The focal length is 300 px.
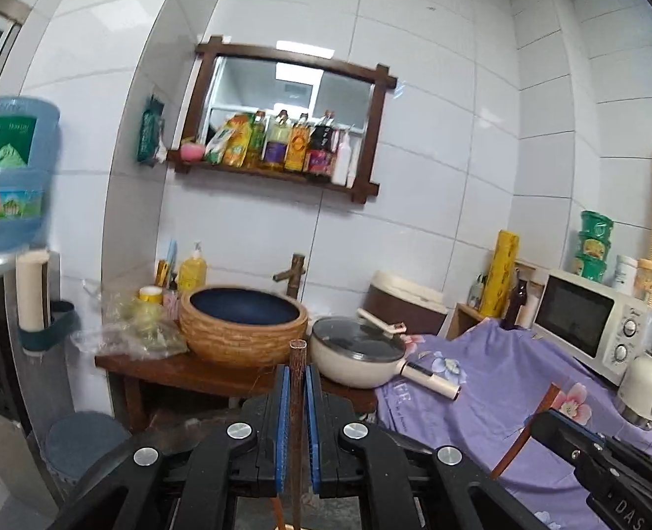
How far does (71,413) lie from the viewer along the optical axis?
0.663 meters

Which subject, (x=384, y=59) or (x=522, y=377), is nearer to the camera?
(x=522, y=377)

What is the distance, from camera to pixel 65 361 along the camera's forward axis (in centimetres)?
65.7

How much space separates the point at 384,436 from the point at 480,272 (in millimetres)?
1396

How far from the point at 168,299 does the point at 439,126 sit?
4.072ft

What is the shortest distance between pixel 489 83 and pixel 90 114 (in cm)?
158.9

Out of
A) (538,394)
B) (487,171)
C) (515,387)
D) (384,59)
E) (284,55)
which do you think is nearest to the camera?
(538,394)

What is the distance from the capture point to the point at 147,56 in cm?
58.5

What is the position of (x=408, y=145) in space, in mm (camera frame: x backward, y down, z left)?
(-1126, -484, -334)

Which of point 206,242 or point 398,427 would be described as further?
point 206,242

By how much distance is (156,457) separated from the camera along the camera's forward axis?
0.192ft

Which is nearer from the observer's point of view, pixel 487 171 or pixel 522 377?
pixel 522 377

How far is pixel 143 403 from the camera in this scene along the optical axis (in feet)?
2.239

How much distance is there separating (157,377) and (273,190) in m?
0.742

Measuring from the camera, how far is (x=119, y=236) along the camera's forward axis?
2.389 ft

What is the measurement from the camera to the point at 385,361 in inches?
29.95

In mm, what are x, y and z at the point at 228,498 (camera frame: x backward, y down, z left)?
(-55, 57, 23)

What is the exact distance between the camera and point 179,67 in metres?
0.818

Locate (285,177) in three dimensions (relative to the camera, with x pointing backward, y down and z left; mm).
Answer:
(-987, -297, 130)

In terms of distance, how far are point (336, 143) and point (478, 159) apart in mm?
670

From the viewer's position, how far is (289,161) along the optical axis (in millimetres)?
991

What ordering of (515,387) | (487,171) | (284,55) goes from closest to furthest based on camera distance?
(515,387)
(284,55)
(487,171)

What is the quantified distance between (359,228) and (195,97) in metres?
0.810
